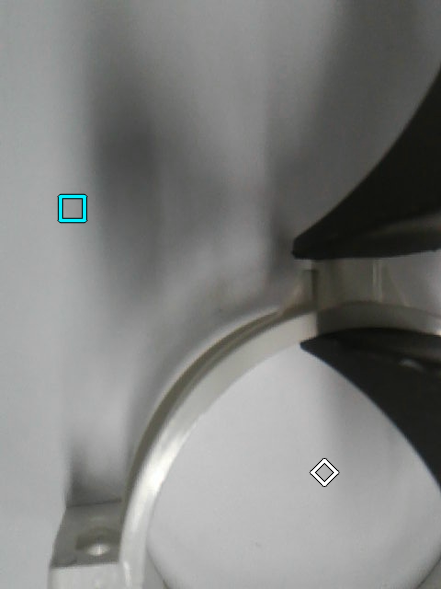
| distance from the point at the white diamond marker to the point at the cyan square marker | 11.2 cm |
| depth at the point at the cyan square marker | 12.9 cm |
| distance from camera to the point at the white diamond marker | 14.4 cm |
